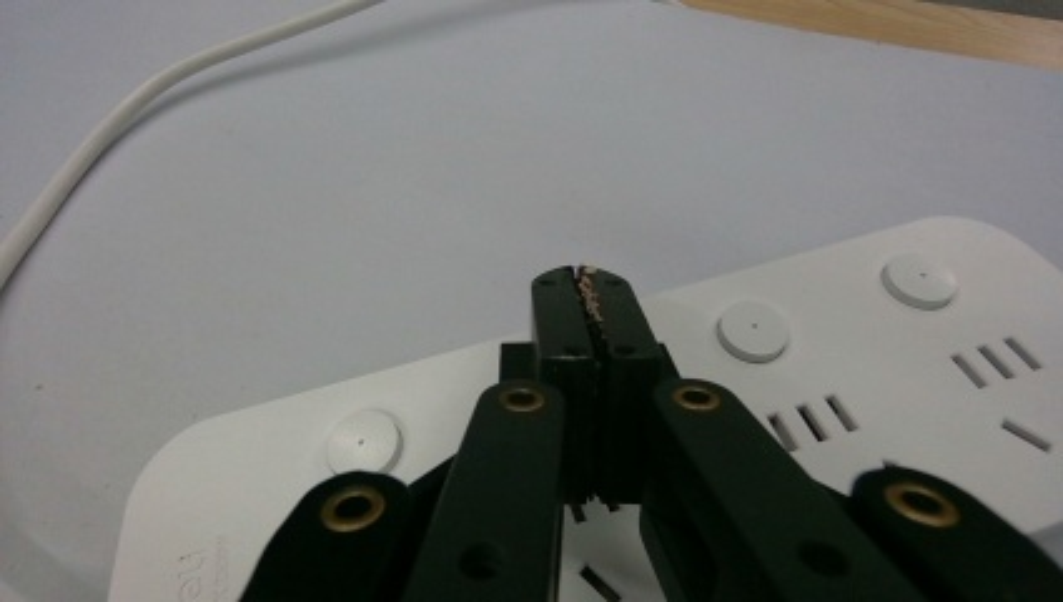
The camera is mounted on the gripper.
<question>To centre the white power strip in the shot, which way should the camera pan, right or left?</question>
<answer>right</answer>
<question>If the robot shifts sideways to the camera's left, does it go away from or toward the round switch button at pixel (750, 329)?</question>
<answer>away from</answer>
